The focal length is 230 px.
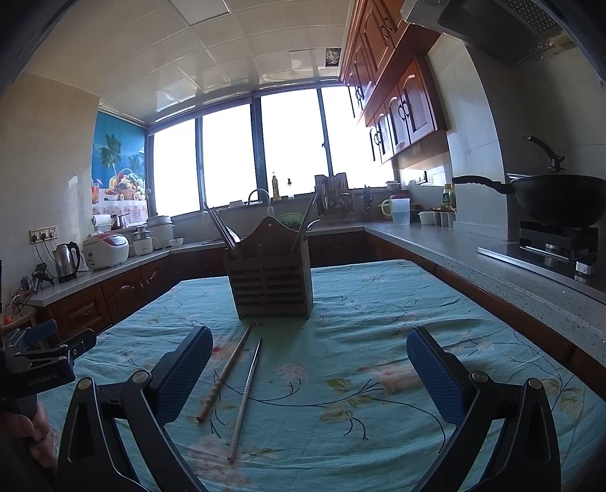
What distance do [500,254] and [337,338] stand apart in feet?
1.341

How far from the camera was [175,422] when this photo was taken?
170mm

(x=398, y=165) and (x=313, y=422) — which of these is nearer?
(x=313, y=422)

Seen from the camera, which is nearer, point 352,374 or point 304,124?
point 352,374

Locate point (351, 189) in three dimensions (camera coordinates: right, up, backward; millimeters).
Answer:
(358, 570, -1837)

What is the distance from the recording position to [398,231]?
3.385 feet

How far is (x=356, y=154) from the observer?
2062 mm

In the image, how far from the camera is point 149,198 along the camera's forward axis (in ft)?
6.946

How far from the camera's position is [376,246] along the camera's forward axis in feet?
3.939

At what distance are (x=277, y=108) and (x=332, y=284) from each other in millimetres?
2162

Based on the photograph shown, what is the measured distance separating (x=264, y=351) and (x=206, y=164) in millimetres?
2348

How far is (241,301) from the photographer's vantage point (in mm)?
427

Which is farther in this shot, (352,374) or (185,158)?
(185,158)

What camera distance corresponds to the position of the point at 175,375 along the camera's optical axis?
6.8 centimetres

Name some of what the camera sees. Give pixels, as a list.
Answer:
- black wok (557,197)

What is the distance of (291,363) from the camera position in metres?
0.279

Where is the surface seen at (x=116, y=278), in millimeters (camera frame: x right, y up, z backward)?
(-1074, -109, -975)

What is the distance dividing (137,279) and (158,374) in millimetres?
1488
